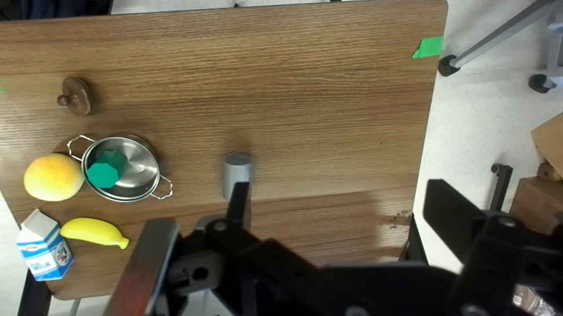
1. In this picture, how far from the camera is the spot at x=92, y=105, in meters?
roughly 0.41m
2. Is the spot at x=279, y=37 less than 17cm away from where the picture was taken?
no
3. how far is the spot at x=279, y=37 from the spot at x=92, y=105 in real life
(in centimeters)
roughly 25cm
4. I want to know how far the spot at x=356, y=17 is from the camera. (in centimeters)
roughly 40cm
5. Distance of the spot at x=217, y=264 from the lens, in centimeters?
roughly 11cm
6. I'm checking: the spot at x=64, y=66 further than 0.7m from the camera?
no
